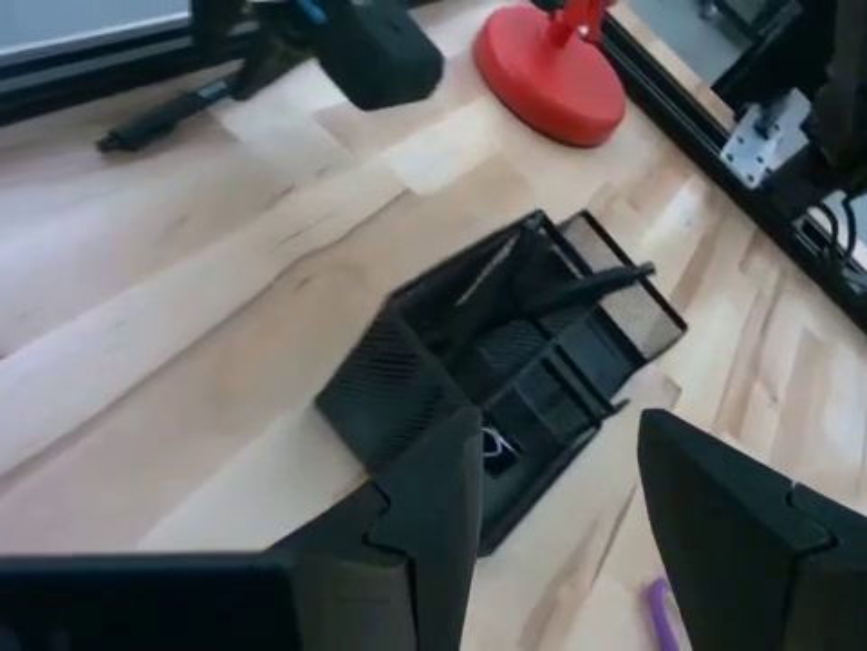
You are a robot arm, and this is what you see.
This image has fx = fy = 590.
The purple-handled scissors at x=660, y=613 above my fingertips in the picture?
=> No.
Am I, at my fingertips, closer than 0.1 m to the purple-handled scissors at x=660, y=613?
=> No.
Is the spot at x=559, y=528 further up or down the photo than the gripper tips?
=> Down.
